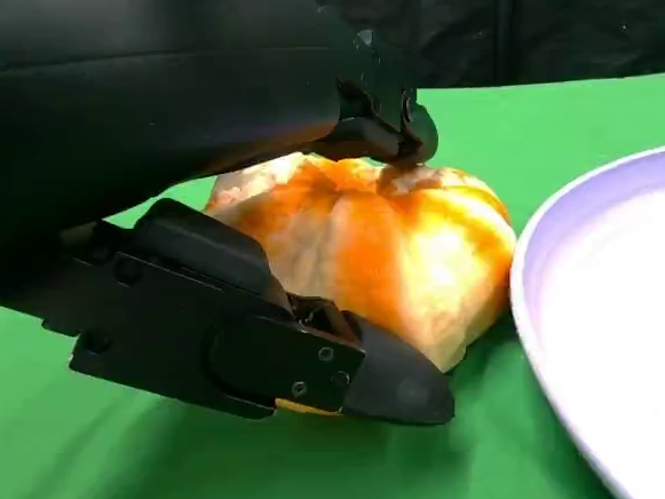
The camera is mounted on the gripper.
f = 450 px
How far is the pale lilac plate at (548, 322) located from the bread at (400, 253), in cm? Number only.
5.2
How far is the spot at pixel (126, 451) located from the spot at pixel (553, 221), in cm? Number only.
15.6
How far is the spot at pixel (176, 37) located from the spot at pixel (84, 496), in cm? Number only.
12.6
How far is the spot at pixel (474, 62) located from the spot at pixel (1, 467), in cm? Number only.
74.2
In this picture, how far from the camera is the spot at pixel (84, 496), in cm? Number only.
12.6
